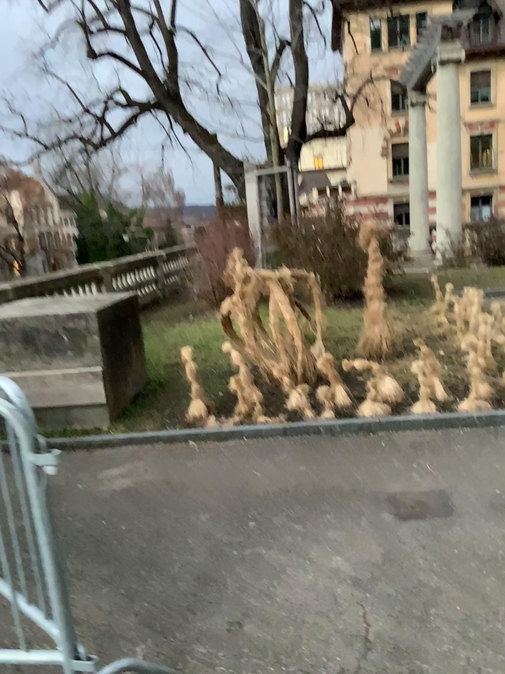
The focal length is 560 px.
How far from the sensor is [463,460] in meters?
3.33

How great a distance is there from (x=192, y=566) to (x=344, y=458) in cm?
137

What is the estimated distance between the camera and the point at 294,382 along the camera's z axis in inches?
176

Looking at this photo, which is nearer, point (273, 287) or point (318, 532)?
point (318, 532)

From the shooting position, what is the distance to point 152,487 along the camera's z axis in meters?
3.39

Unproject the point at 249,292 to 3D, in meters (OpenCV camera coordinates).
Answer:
(-0.01, -0.32, 4.83)

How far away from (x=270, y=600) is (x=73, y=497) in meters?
1.59

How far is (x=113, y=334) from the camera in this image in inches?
177

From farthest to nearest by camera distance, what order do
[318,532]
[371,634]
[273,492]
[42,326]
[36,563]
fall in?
1. [42,326]
2. [273,492]
3. [318,532]
4. [371,634]
5. [36,563]

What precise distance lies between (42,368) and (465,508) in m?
3.22

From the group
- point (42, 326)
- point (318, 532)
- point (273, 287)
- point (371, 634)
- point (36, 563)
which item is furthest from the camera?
point (273, 287)

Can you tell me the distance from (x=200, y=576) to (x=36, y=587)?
2.75ft

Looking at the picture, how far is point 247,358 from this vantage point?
15.6 feet

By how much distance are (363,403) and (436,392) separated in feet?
1.74

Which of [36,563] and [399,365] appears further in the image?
[399,365]

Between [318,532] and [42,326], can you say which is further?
[42,326]

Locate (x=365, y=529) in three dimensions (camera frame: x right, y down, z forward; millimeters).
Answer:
(553, 965, 2703)

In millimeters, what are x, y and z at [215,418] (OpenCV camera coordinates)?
(-278, 694, 4355)

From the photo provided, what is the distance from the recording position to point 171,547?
270 cm

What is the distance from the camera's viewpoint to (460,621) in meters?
2.02

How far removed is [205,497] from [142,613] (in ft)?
3.23

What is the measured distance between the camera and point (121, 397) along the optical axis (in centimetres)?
467

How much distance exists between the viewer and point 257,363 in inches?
184
